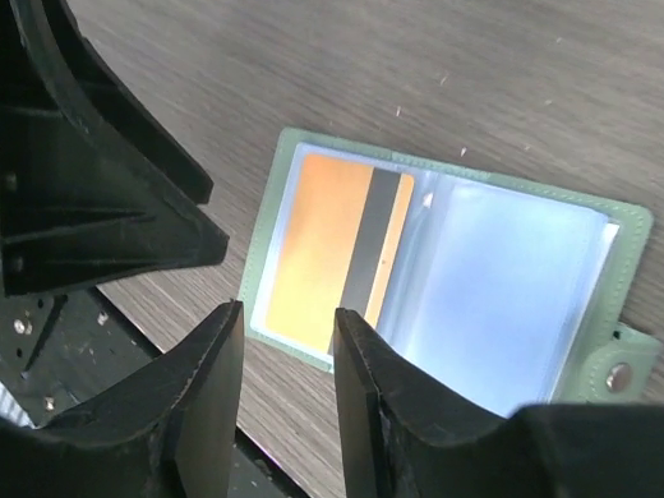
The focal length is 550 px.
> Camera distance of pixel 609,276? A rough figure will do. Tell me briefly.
About 204 mm from the camera.
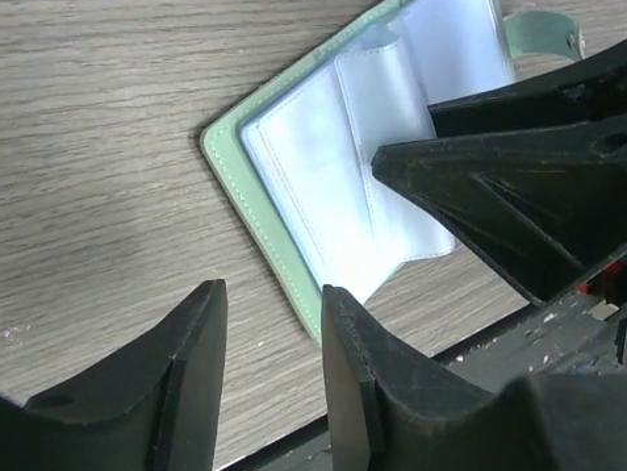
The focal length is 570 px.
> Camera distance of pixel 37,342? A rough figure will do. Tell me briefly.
About 165 mm from the camera.
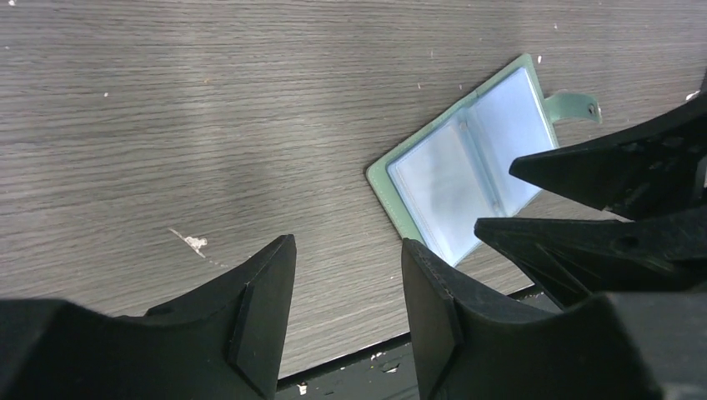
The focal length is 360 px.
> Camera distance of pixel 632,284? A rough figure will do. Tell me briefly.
About 159 mm from the camera.
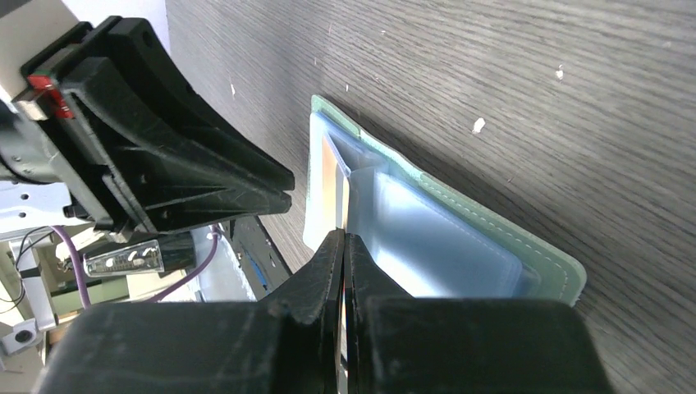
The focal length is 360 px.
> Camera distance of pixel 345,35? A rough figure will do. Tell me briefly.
About 171 mm from the camera.
